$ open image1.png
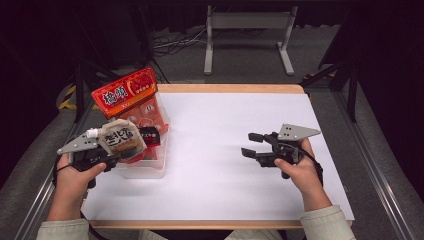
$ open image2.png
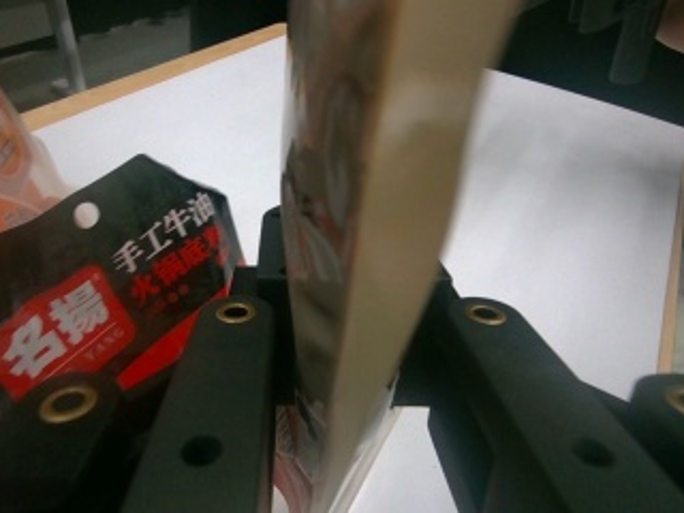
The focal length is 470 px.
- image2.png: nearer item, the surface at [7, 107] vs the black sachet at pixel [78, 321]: black sachet at pixel [78, 321]
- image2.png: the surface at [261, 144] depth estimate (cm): 42.9
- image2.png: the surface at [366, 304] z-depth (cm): 6.7
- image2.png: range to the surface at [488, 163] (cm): 45.8
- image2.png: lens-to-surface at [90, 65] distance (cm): 196.2
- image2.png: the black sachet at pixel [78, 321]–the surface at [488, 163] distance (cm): 40.4
